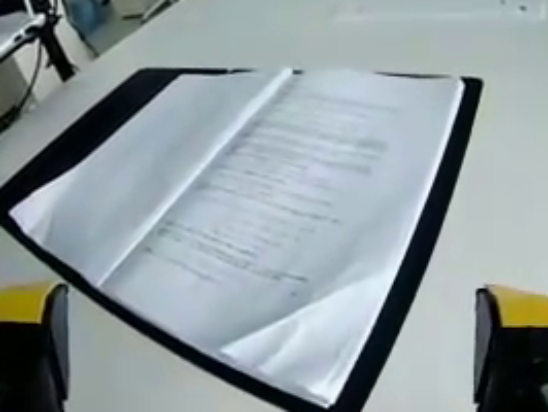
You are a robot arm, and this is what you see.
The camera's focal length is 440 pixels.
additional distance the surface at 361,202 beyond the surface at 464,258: 0.05 m.
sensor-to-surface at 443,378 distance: 0.20 m.
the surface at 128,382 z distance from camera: 0.25 m.
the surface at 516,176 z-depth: 0.27 m.
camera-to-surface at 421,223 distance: 0.27 m.
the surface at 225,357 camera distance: 0.24 m.
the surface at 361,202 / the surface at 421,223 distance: 0.04 m.
